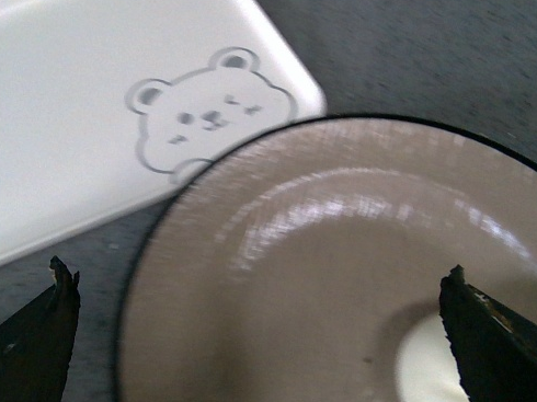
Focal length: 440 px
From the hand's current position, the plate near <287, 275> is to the right.
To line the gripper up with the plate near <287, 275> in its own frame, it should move 3cm to the right and 7cm down.
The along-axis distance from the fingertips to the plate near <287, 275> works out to 9cm.
